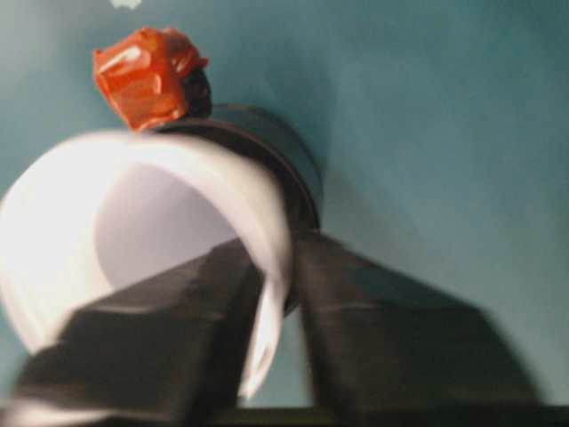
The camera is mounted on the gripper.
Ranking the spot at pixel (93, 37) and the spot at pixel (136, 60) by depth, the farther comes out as the spot at pixel (93, 37).
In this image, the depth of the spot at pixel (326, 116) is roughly 8.6 inches.
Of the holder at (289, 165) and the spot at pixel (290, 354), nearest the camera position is the holder at (289, 165).
